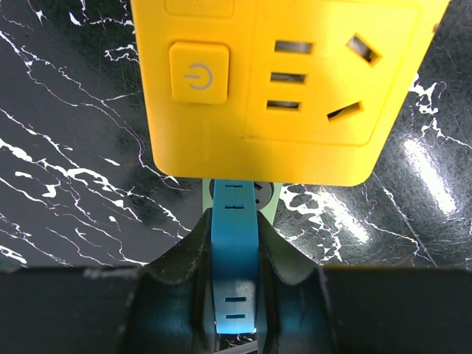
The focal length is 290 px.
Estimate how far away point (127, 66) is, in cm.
15.1
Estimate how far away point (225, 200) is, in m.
0.12
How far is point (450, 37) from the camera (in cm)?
13.8
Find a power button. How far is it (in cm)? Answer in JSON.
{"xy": [199, 64], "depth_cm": 5.8}
